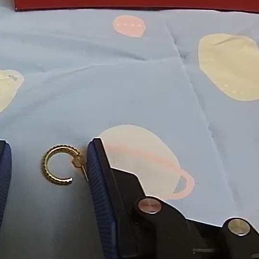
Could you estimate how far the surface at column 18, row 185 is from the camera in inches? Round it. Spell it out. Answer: Five inches
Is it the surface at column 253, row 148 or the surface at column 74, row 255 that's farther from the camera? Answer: The surface at column 253, row 148
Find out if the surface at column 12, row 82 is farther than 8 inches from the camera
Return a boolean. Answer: False
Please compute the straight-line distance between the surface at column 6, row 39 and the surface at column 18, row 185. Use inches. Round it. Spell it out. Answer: Three inches
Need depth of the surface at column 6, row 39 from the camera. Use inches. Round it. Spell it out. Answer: Six inches
